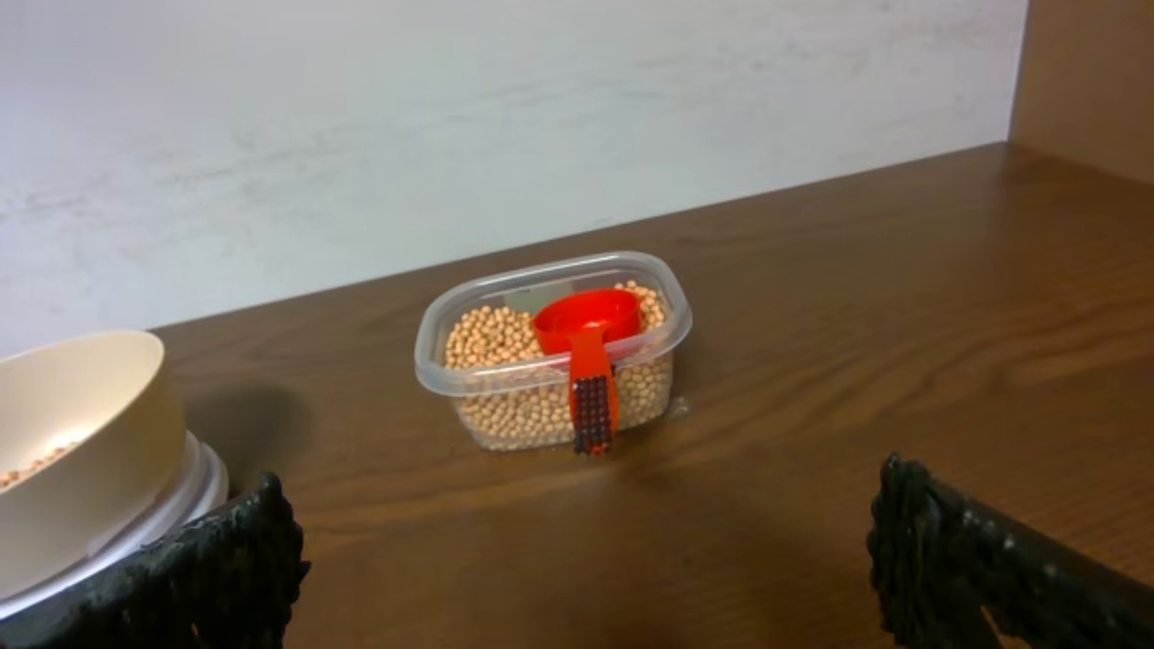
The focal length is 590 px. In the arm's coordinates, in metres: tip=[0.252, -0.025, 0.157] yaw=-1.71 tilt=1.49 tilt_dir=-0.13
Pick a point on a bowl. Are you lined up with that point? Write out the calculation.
Bowl: at (91, 404)
Spot straight below the gripper: below the picture
Error right in the picture ~ -0.325 m
Error up in the picture ~ 0.224 m
Picture right, in the arm's axes = (cos(yaw), sin(yaw)) = (cos(-1.71), sin(-1.71)) = (-0.139, -0.990)
Picture up, in the arm's axes = (-sin(yaw), cos(yaw)) = (0.990, -0.139)
Move = error right * picture right + error up * picture up = -0.325 * (-0.139, -0.990) + 0.224 * (0.990, -0.139) = (0.267, 0.291) m
Target = tip + move = (0.252, -0.025) + (0.267, 0.291) = (0.519, 0.266) m
Distance to move = sqrt(0.267**2 + 0.291**2) = 0.395 m
Lined up (within 0.02 m)? 0.395 >= 0.02, so no
